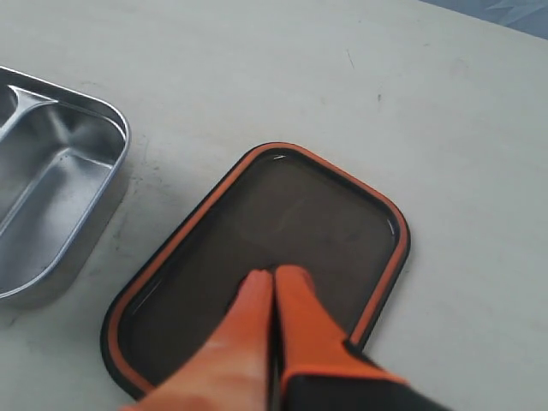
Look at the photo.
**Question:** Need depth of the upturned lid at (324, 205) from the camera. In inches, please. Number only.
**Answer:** 13.8

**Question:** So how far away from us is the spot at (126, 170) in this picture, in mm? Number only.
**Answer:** 317

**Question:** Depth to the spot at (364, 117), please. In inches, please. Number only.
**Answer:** 16.2

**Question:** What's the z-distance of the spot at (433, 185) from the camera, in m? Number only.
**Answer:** 0.378

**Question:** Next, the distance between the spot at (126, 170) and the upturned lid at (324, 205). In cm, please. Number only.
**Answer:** 15.9

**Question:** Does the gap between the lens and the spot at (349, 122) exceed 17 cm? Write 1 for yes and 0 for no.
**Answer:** 1

